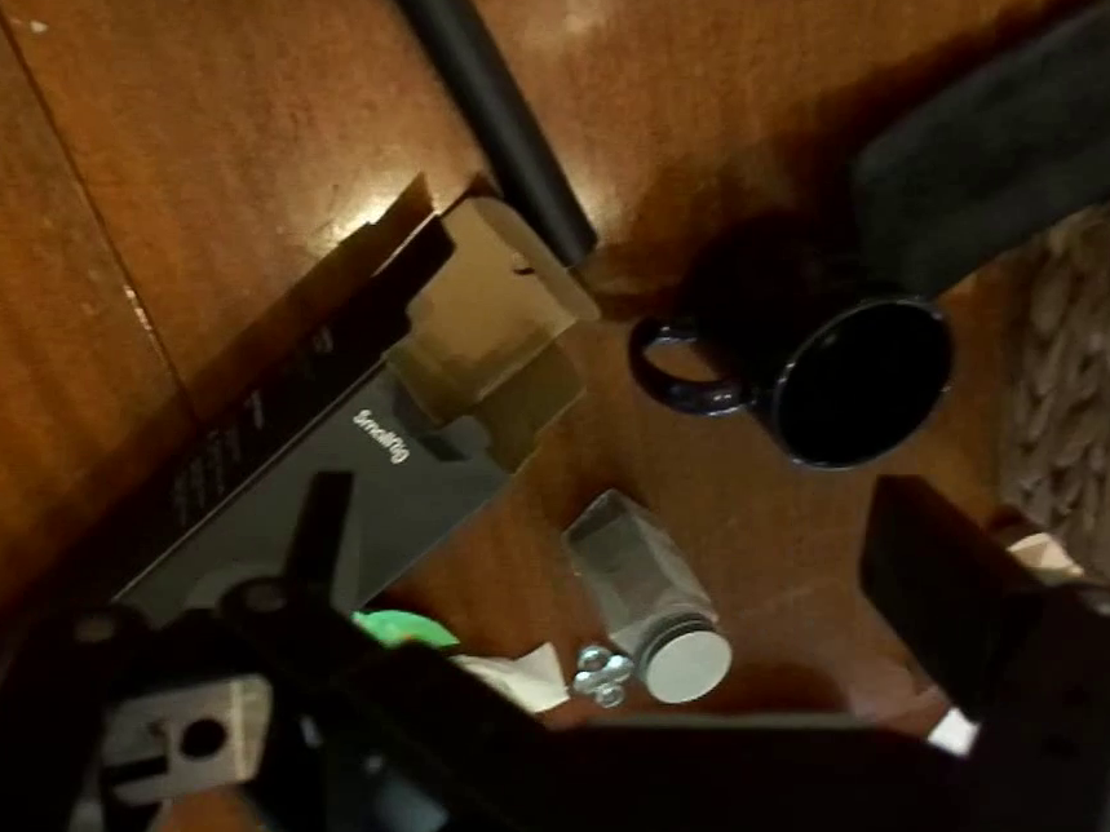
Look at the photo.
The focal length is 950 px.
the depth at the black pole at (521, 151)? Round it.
0.37m.
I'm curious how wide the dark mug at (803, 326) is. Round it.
0.12m.
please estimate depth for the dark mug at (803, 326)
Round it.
0.38m.
